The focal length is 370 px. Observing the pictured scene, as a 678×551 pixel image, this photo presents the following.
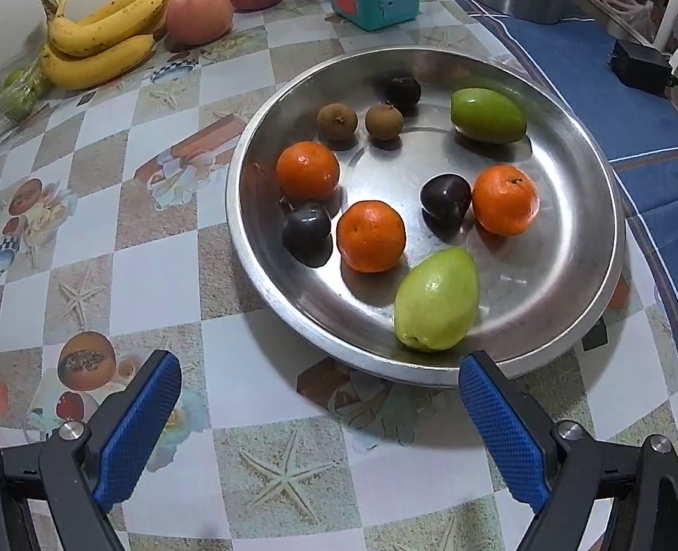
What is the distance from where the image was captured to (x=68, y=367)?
18.5 cm

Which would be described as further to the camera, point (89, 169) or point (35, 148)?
point (35, 148)

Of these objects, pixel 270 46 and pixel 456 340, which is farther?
pixel 270 46

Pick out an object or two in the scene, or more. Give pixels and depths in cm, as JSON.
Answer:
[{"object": "table", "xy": [283, 487], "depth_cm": 15.6}, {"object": "steel tray", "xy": [601, 176], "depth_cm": 17.7}]

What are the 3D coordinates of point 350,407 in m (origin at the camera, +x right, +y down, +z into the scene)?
(0.006, 0.064, 0.171)

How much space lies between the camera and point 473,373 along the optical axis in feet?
0.34

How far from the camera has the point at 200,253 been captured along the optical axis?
0.691 feet

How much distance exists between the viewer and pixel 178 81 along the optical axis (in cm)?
28.1

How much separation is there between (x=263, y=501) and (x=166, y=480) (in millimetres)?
54

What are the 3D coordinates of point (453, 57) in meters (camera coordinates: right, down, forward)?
(0.087, -0.157, 0.225)

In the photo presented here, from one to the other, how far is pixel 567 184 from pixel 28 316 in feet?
1.29

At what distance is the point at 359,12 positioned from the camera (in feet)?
0.90

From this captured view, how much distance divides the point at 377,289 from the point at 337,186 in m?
0.07

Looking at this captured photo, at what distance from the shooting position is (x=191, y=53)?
30.1 cm

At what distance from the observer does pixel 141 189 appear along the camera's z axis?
234 mm

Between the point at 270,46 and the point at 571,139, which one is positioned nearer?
the point at 571,139

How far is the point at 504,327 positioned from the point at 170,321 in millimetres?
183

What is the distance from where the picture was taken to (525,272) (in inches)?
7.44
